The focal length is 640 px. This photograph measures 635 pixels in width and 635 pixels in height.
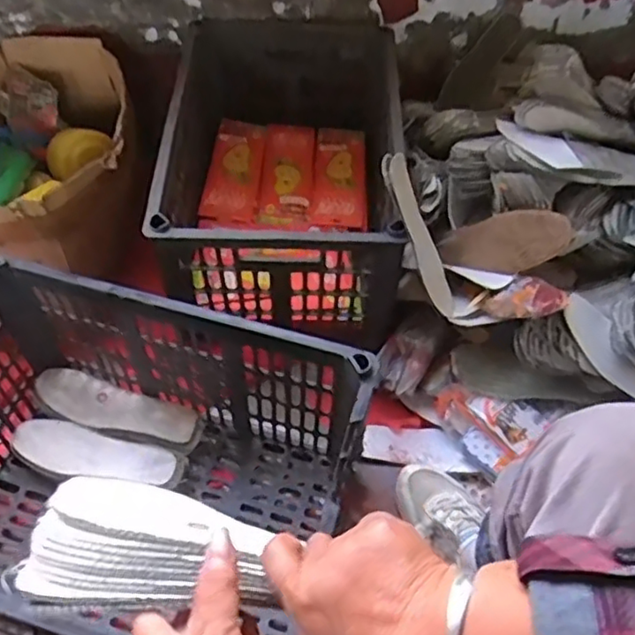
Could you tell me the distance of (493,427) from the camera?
2.844ft

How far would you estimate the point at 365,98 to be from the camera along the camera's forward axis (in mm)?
1200

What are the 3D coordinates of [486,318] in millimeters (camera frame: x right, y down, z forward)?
(222, 1, 843)

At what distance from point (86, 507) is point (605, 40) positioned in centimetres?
145.0

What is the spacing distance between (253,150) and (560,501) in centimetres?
91.7

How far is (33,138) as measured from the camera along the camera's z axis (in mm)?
1094

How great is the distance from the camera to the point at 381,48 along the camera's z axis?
3.707 ft

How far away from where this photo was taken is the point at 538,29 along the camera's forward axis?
49.79 inches

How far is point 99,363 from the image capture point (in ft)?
2.967

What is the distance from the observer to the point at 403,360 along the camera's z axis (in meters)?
0.935

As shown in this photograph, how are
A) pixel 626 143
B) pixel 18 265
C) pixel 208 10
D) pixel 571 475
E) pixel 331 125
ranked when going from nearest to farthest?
1. pixel 571 475
2. pixel 18 265
3. pixel 626 143
4. pixel 208 10
5. pixel 331 125

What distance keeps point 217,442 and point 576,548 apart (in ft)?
2.169

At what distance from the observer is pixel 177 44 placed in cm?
113.7

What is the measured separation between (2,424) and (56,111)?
0.537 metres

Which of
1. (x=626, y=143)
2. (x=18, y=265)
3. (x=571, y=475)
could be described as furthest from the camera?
(x=626, y=143)

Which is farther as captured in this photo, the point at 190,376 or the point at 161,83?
the point at 161,83

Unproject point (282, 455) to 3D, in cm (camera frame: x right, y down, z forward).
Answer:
(-5.1, 19.7, 91.4)

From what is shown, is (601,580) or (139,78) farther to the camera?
(139,78)

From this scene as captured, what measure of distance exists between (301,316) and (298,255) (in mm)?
158

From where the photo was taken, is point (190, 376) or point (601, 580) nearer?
point (601, 580)

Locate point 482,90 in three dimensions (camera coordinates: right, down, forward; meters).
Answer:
(0.318, -0.437, 1.236)

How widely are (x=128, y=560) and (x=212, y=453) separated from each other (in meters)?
0.532

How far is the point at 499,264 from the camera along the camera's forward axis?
2.911 ft
